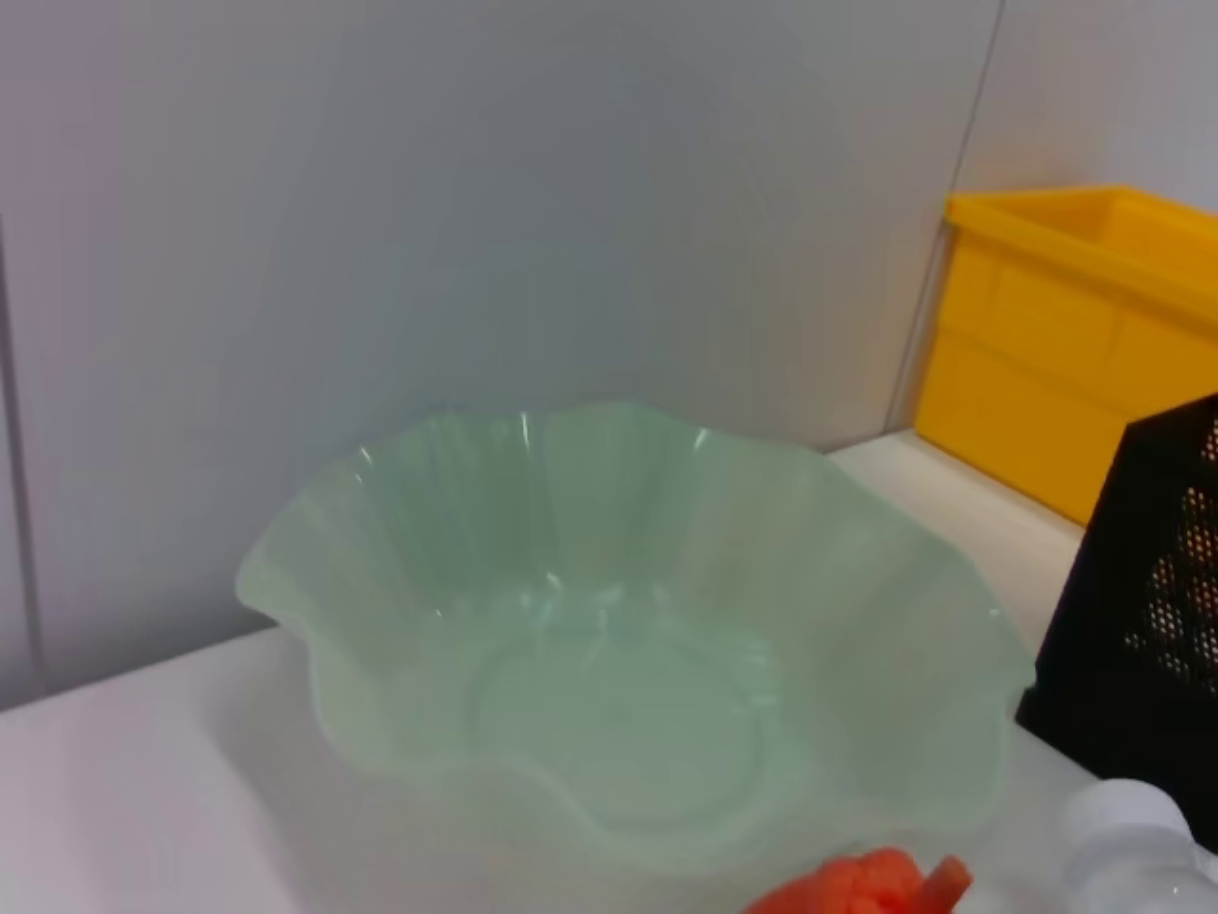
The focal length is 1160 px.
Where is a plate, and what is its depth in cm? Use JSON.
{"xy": [381, 570], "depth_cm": 36.8}
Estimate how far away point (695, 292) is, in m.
0.449
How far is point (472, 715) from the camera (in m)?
0.351
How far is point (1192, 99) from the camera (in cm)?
64.0
